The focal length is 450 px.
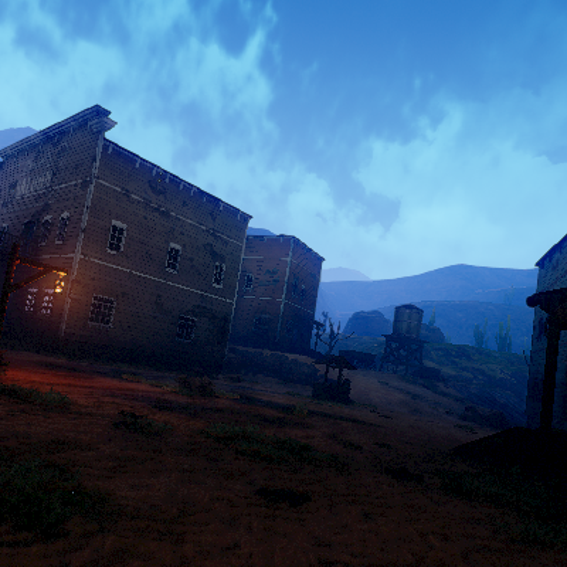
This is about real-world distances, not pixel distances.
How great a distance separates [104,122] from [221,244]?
10.5 m

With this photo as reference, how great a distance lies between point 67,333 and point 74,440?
16991mm

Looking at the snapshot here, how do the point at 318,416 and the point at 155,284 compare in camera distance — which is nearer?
the point at 318,416

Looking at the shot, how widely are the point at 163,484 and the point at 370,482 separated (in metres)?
3.07

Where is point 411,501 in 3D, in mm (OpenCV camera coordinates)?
(1518, 2651, 5677)

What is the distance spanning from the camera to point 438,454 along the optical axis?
10505 mm

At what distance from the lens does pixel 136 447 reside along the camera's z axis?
593 centimetres

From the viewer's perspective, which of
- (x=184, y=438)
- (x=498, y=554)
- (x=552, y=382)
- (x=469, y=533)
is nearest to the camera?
(x=498, y=554)

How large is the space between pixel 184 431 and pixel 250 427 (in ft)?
4.89

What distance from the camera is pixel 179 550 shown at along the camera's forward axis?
3.13 m

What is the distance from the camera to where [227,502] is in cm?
437

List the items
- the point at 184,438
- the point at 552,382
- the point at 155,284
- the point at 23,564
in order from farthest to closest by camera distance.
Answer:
1. the point at 155,284
2. the point at 552,382
3. the point at 184,438
4. the point at 23,564

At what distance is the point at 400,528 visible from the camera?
450cm

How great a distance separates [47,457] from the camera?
459cm

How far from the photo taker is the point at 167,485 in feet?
14.9

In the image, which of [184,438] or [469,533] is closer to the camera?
[469,533]

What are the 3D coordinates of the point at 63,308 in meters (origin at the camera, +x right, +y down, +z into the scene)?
(-10.79, 1.21, 20.81)

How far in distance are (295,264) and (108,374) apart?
30.6 meters

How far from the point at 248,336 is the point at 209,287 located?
15.8 metres

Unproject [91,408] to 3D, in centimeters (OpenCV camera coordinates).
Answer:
(-365, 238, 807)

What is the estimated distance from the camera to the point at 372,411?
19.4 meters

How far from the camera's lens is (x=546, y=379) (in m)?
9.83

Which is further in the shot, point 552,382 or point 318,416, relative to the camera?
point 318,416
